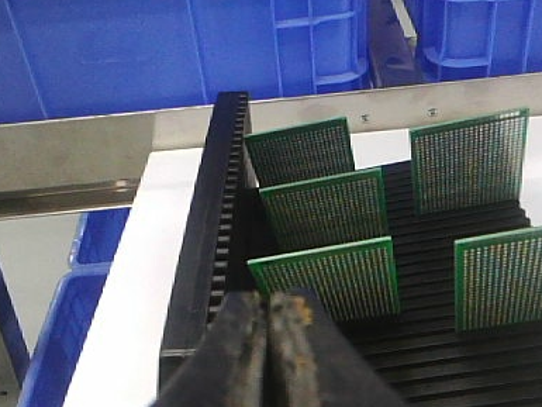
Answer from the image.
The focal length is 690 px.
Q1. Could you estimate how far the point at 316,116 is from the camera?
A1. 58.5 cm

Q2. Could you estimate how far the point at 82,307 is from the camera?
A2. 102.5 cm

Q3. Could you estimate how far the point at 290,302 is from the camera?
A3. 11.8 cm

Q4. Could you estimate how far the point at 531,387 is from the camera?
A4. 29.0 cm

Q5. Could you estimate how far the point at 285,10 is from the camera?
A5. 53.8 cm

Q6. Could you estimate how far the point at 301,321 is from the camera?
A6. 10.9 cm

